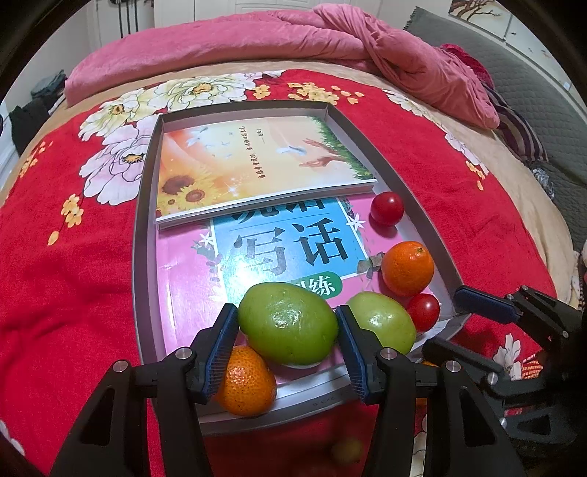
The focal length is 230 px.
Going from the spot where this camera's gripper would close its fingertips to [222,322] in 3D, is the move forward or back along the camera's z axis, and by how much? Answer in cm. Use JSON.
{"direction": "back", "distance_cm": 3.3}

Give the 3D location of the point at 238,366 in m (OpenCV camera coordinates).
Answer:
(-0.023, 0.053, 0.093)

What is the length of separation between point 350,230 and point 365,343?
118mm

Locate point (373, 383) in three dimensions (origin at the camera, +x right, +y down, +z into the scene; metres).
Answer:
(0.029, 0.045, 0.064)

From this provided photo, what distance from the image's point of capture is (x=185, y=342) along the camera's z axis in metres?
0.125

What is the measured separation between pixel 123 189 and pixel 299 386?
22.6cm

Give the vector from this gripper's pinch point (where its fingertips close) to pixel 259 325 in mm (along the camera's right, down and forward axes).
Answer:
(-13, -2, -34)

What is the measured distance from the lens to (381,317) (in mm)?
117

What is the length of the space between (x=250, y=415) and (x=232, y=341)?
40mm

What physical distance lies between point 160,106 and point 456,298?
425 millimetres

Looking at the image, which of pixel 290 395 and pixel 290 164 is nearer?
pixel 290 395

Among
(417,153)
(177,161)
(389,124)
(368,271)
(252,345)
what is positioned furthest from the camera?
(389,124)

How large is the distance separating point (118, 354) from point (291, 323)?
12.9 cm

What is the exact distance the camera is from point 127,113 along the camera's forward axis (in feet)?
0.749

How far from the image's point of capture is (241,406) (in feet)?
0.281

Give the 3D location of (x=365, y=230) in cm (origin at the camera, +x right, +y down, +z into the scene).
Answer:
(6.7, -1.8, 19.0)

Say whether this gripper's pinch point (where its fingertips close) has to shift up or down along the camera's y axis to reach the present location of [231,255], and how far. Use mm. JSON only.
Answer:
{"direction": "up", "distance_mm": 32}

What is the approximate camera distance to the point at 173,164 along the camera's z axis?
0.615 feet

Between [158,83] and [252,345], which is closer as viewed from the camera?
[252,345]

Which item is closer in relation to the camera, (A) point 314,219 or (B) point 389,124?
(A) point 314,219

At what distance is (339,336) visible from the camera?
106mm

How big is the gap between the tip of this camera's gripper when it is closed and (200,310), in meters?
0.058

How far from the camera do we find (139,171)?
0.190 meters

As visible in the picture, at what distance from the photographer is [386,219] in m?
0.181

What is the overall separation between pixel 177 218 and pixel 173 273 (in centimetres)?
4.2

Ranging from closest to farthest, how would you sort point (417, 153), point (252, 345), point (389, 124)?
point (252, 345) < point (417, 153) < point (389, 124)

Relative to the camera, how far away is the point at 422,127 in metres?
0.305
